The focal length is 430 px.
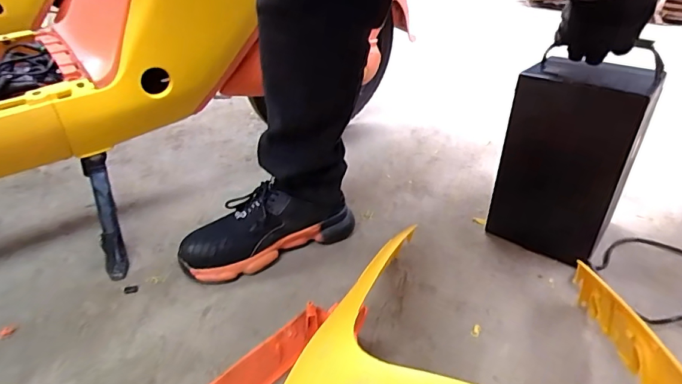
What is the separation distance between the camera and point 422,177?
871mm

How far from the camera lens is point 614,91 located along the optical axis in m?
0.526

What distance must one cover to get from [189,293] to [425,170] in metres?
0.522

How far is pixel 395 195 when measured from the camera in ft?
2.681

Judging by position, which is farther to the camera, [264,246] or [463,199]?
[463,199]

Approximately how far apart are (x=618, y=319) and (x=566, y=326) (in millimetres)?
106

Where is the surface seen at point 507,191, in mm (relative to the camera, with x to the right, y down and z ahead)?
(253, 0, 650)

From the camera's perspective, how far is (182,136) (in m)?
1.048

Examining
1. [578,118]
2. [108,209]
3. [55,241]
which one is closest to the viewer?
[578,118]

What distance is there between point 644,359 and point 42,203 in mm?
945

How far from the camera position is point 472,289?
1.961ft

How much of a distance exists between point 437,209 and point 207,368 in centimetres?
46.9

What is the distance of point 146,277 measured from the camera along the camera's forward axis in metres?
0.615

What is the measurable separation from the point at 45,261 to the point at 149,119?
0.272m

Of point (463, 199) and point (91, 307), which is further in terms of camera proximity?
point (463, 199)

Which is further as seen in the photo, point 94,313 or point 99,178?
point 99,178

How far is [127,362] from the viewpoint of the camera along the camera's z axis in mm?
495

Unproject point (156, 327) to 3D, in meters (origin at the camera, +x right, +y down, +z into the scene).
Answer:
(-0.232, 0.170, 0.538)

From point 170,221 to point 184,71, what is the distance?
26.3cm

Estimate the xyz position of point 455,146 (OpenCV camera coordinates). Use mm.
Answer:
(268, -107, 1002)

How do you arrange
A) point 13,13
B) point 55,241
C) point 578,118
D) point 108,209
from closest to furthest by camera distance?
1. point 578,118
2. point 108,209
3. point 55,241
4. point 13,13

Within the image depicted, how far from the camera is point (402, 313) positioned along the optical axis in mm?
565

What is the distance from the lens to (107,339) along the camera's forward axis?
0.522 metres
